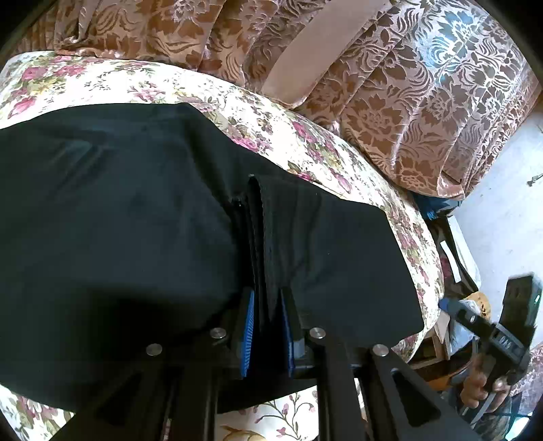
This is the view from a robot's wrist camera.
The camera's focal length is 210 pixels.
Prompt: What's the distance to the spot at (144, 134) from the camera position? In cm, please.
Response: 13.3 cm.

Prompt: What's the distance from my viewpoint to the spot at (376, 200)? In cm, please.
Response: 48.1 cm.

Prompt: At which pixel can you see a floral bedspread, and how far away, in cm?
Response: (305, 135), 40.2 cm

